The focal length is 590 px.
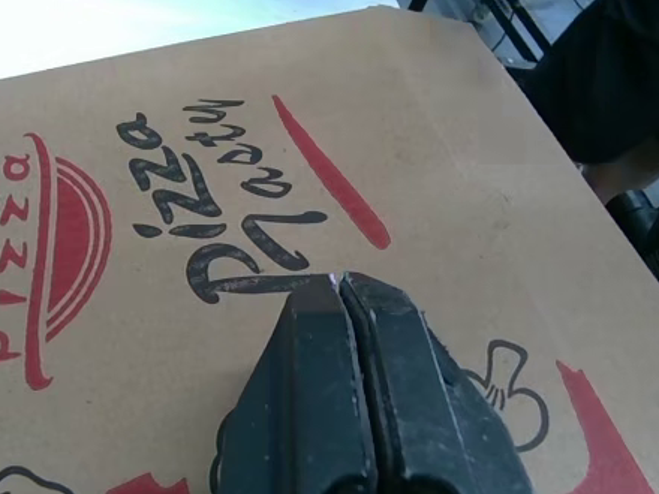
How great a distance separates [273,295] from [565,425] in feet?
0.198

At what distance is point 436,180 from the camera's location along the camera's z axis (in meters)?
0.149

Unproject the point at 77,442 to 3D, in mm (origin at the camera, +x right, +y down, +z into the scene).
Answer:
(-45, 35, 104)

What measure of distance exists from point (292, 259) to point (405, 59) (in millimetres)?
80

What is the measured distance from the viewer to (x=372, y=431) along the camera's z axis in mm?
63

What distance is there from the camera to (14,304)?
122 mm

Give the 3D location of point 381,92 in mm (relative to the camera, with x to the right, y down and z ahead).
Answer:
(14, -44, 168)

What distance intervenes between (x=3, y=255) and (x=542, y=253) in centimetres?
12.2

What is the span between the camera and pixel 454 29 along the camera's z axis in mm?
191

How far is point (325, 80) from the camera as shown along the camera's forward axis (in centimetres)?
16.9

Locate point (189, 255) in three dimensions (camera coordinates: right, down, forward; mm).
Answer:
(-32, 2, 133)

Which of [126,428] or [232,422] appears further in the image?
[126,428]

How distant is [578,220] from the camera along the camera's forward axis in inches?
5.68

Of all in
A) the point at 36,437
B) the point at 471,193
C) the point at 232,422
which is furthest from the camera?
the point at 471,193

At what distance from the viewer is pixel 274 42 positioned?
0.179 m

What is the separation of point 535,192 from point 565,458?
6.8cm

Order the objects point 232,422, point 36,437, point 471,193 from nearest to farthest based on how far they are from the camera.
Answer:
point 232,422 → point 36,437 → point 471,193

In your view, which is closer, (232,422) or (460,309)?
(232,422)

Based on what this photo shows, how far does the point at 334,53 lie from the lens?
17.7 cm

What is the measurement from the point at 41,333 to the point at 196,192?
48mm

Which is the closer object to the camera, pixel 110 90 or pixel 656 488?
pixel 656 488

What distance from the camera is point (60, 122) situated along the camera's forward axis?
15.6 cm

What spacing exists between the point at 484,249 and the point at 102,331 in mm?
84
